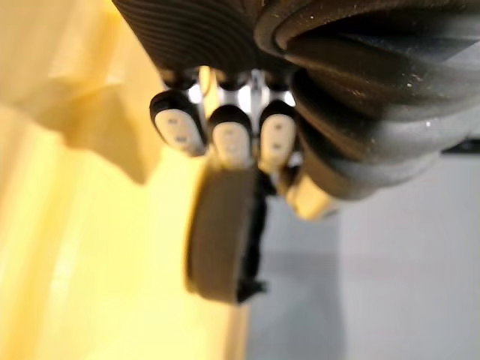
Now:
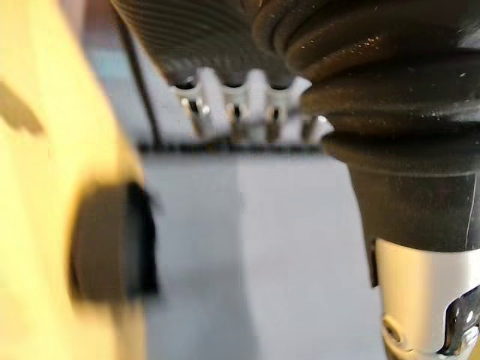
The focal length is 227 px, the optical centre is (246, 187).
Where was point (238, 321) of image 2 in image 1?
[333, 322]
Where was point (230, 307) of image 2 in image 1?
[326, 305]
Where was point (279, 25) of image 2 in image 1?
on the gripper
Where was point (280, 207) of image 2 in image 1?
[396, 208]
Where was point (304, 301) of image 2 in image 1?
[418, 322]
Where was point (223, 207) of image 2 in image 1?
hidden
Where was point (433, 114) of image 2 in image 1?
on the gripper
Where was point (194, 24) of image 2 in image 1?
on the gripper
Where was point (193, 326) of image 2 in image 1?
[288, 313]
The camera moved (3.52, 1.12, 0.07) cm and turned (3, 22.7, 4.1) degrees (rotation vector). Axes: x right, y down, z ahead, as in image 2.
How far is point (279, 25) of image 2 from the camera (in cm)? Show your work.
In image 1: it moves with the camera, so can't triangulate
Depth ≈ 5.9 cm
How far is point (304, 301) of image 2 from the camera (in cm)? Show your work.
In image 1: (418, 322)
Lens distortion: small
Corrected for the turn = (418, 322) rotated by (-3, -22.7, -4.1) degrees = (315, 304)
Disparity in x = 315 − 304 = 11 px
Pixels from centre = 315 − 246 = 69 px
Depth = (focal length × move right − pixels from centre × move ahead) / disparity = (227 × 3.52 − 69 × 0.07) / 11 = (799.04 − 4.83) / 11 = 794.21 / 11 = 72.2 cm
